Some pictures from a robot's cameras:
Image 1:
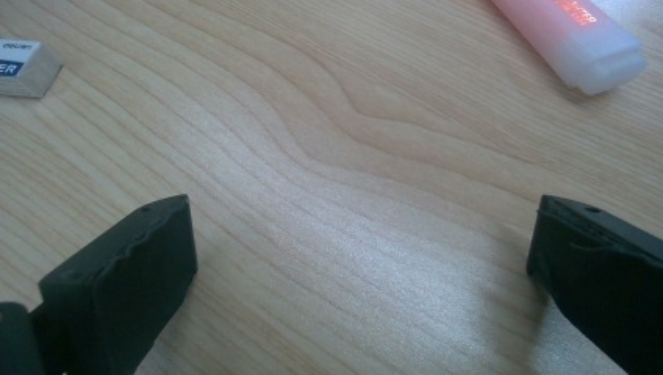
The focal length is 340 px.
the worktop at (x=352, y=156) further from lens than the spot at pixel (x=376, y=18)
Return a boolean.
False
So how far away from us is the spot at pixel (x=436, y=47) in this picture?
~13.5 centimeters
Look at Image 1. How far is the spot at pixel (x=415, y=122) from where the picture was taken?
~11.9 centimeters
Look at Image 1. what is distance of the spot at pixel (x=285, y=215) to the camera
~10.3 centimeters
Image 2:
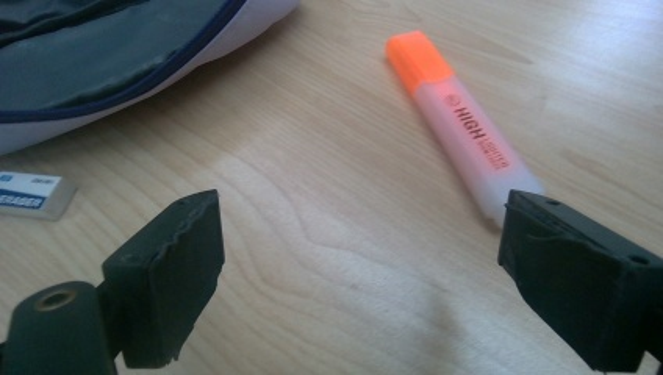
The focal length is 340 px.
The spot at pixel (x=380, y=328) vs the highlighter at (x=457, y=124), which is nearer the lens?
The spot at pixel (x=380, y=328)
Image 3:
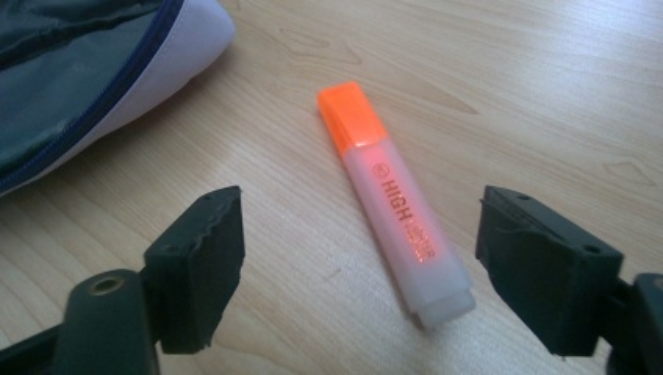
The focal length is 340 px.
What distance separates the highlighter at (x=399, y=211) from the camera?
~13.8 centimeters
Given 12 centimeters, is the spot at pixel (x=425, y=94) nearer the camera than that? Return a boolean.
False
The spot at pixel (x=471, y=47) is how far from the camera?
~20.4 centimeters
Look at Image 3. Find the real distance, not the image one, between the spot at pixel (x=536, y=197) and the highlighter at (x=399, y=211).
~6.8 centimeters
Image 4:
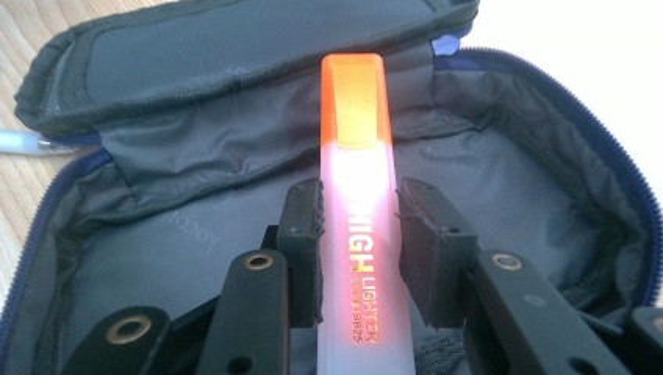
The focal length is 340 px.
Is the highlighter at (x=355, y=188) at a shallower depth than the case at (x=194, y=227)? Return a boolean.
True
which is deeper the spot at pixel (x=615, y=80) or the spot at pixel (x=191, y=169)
The spot at pixel (x=615, y=80)
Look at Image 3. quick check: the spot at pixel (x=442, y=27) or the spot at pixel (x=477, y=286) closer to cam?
The spot at pixel (x=477, y=286)
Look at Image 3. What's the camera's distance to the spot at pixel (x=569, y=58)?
~19.7 centimeters
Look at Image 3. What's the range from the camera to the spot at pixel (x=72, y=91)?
~18.7 centimeters
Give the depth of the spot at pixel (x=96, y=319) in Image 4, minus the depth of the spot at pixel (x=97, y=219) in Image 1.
2.0 centimeters
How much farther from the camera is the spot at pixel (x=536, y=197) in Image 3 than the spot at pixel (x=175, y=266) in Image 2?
8.5 centimeters
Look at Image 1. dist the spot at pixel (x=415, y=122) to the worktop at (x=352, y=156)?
~2.6 centimeters
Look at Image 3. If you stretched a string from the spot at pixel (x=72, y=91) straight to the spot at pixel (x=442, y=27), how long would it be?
~22.2 centimeters
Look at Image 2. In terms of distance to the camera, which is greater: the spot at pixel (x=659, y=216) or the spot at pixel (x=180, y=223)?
The spot at pixel (x=659, y=216)
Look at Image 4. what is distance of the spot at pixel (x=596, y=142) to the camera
~11.7 centimeters
